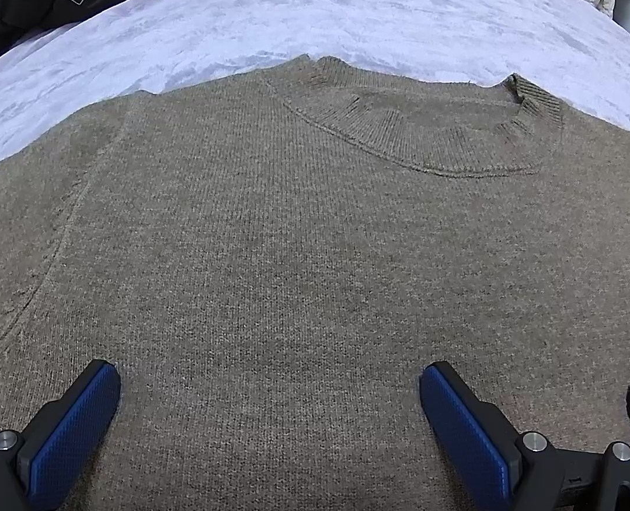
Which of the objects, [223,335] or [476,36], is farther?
[476,36]

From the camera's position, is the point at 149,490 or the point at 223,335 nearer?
the point at 149,490

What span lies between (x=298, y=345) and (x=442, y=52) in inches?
9.29

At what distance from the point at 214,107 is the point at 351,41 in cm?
12.6

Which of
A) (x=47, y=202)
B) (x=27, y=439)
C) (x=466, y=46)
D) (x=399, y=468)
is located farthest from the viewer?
(x=466, y=46)

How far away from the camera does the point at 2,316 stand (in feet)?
0.302

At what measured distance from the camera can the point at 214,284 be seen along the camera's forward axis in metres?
0.110

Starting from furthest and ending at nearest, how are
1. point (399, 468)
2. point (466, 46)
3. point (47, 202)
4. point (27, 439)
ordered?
1. point (466, 46)
2. point (47, 202)
3. point (399, 468)
4. point (27, 439)

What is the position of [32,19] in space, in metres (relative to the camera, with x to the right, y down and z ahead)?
(-0.386, -0.346, 0.308)

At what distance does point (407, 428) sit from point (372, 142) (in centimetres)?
11.3

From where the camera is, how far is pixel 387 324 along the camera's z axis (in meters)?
0.104

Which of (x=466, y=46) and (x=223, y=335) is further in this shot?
(x=466, y=46)

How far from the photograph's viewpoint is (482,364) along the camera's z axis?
0.314 ft

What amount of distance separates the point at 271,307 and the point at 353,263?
30 millimetres

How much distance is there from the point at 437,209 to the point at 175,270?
97mm

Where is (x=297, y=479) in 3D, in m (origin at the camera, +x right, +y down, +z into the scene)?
(-0.003, 0.057, 0.079)

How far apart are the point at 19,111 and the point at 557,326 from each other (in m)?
0.354

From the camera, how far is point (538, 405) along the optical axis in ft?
0.285

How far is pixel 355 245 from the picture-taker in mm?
120

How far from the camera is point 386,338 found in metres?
0.101

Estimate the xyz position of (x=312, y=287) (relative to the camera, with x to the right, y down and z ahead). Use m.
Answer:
(-0.001, 0.010, 0.111)

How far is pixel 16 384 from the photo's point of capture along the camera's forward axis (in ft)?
0.264

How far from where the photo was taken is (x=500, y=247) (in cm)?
12.1
